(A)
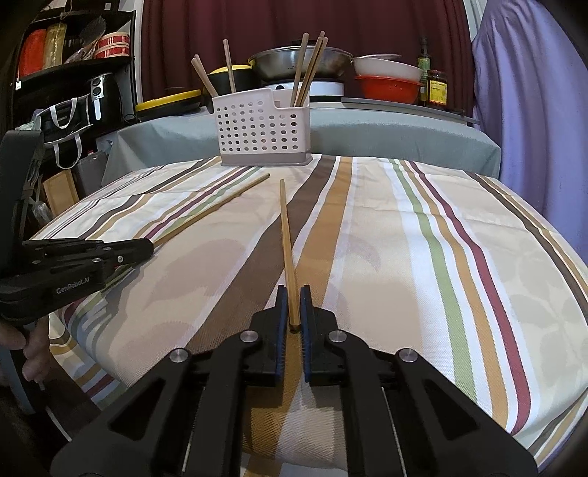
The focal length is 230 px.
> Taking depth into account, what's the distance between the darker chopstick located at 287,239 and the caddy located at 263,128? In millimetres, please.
279
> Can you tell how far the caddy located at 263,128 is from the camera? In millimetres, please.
374
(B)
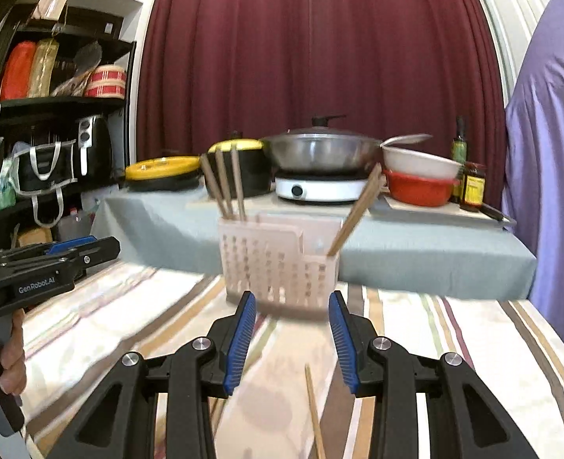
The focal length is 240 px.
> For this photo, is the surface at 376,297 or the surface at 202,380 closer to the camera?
surface at 202,380
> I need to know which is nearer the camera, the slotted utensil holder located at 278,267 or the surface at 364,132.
slotted utensil holder located at 278,267
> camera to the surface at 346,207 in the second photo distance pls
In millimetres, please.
571
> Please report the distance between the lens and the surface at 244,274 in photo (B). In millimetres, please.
371
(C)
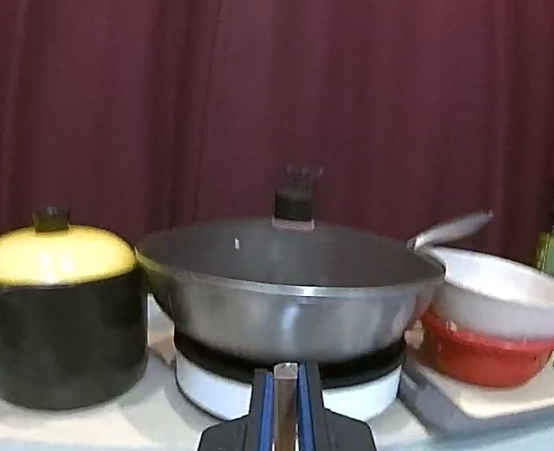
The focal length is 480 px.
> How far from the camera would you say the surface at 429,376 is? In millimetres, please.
550
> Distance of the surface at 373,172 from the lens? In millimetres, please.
882
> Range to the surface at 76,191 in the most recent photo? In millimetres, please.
812
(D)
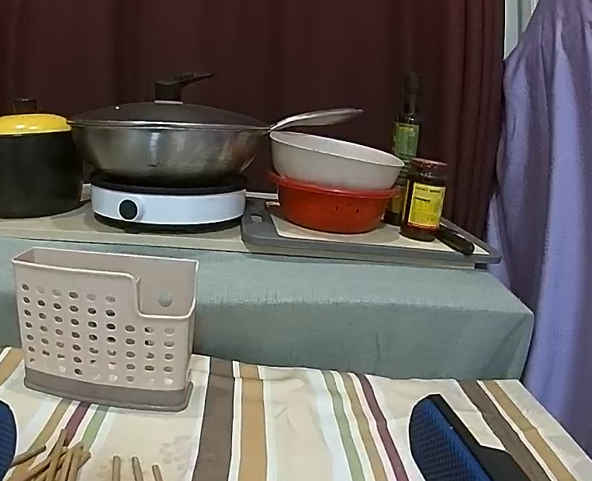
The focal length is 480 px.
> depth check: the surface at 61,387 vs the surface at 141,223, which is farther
surface at 141,223
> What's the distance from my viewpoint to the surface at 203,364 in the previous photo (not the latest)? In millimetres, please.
441
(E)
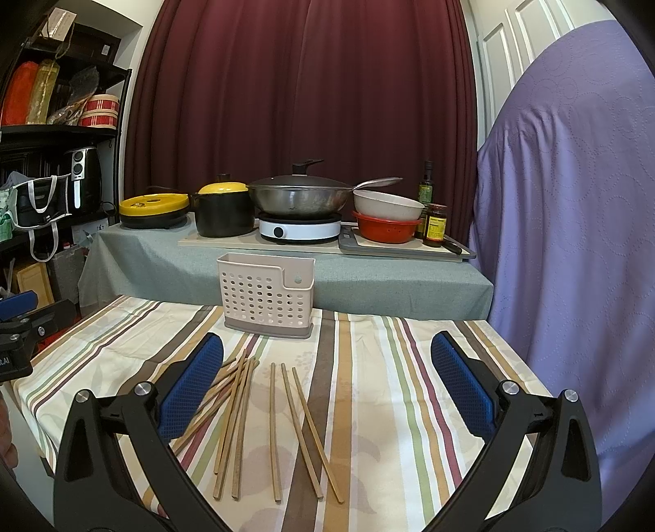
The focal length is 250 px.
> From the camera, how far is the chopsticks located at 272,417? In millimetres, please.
288
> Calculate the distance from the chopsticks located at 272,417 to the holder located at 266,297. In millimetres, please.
228
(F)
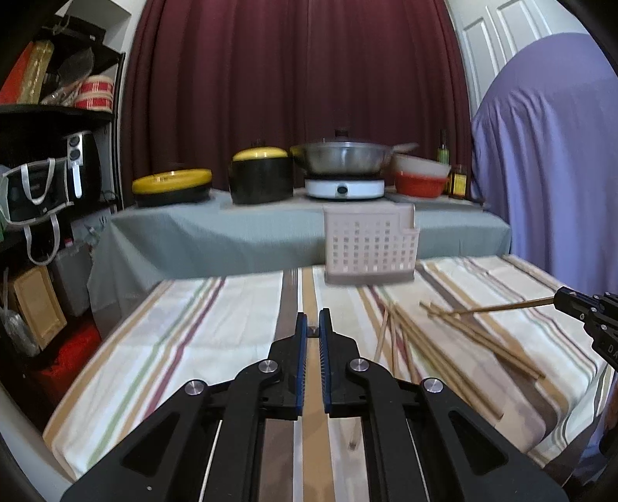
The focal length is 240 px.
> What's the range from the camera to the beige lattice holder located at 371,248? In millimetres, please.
431
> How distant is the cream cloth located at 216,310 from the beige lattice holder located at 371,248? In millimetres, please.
301
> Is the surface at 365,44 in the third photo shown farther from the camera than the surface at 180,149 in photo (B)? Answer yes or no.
no
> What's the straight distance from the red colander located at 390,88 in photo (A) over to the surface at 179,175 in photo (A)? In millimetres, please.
588
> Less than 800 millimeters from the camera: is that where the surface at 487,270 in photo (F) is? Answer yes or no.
yes
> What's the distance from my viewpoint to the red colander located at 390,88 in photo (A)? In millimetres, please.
492
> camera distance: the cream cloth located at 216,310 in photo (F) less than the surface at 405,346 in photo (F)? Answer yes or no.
no
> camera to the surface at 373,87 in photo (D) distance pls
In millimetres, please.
1105
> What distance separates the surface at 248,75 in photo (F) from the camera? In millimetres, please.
872
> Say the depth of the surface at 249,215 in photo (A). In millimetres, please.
233
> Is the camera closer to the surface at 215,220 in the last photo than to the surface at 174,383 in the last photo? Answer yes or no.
no
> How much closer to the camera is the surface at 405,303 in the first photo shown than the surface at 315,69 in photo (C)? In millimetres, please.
690
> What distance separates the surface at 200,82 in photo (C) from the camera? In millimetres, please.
800
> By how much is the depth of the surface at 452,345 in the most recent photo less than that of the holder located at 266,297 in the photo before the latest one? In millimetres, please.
196
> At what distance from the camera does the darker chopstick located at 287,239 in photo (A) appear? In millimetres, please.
181
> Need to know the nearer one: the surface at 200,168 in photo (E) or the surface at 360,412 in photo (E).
surface at 360,412 in photo (E)
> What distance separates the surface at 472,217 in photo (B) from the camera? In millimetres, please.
453
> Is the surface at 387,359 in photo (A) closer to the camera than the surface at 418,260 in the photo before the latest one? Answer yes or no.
yes
